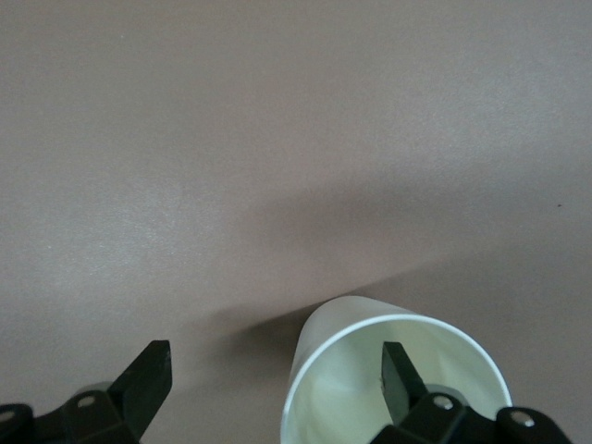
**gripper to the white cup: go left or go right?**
right

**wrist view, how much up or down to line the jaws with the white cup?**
34 millimetres down

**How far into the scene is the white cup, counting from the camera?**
189 millimetres

